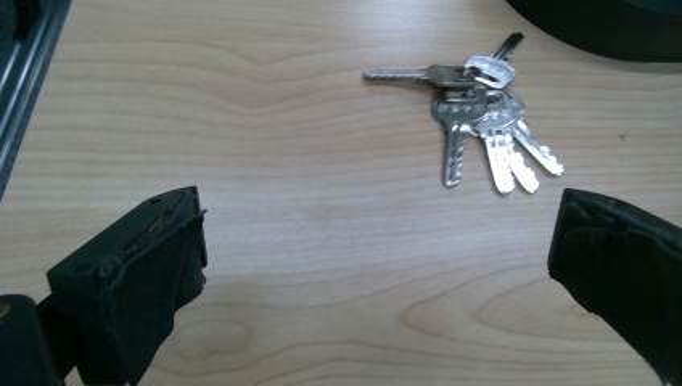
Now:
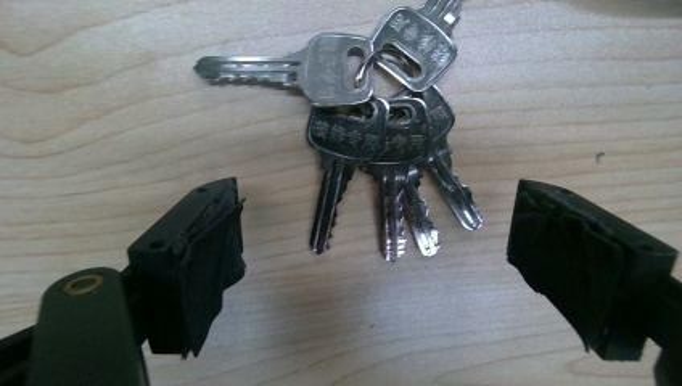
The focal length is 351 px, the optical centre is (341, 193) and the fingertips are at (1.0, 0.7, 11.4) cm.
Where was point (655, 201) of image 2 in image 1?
[675, 167]
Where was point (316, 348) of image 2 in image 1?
[458, 269]
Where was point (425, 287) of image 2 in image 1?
[535, 219]
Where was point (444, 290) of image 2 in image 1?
[550, 223]
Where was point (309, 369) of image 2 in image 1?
[455, 291]
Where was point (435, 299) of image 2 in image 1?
[545, 230]
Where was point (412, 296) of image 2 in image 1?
[527, 227]
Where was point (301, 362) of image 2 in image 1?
[448, 284]
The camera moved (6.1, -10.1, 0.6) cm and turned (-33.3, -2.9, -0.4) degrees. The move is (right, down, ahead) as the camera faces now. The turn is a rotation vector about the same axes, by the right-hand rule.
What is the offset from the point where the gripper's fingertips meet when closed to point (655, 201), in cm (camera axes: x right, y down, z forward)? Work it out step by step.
Same point in image 1: (675, 167)
Lens distortion: small
Corrected for the turn = (675, 167) rotated by (33.3, 2.9, 0.4) degrees = (809, -83)
Disparity in y = -83 - 201 = -284 px
Pixels from centre = -83 - 193 = -276 px
Depth = (focal length × move down - pixels from centre × move ahead) / disparity = (351 × (-10.1) - (-276) × 0.6) / (-284) = (-3545.1 - (-165.6)) / (-284) = -3379.5 / (-284) = 11.9 cm
Right of the camera ≈ 10.8 cm
Down from the camera ≈ 0.3 cm
From the fingertips = (right, down, depth) - fingertips = (10.8, 0.3, 11.9) - (1.0, 0.7, 11.4) = (9.8, -0.4, 0.5) cm
Between the fingers? no
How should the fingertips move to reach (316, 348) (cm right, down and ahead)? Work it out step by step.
Same point in image 1: (458, 269)
Lens distortion: small
Corrected for the turn = (458, 269) rotated by (33.3, 2.9, 0.4) degrees = (485, 58)
Disparity in y = 58 - 348 = -290 px
Pixels from centre = 58 - 193 = -135 px
Depth = (focal length × move down - pixels from centre × move ahead) / disparity = (351 × (-10.1) - (-135) × 0.6) / (-290) = (-3545.1 - (-81)) / (-290) = -3464.1 / (-290) = 11.9 cm
Right of the camera = (x - centre x) × depth / focal length = (316 - 341) × 11.9 / 351 = -0.8 cm
Down from the camera = (y - centre y) × depth / focal length = (348 - 193) × 11.9 / 351 = 5.3 cm
From the fingertips = (right, down, depth) - fingertips = (-0.8, 5.3, 11.9) - (1.0, 0.7, 11.4) = (-1.8, 4.6, 0.5) cm
Between the fingers? no
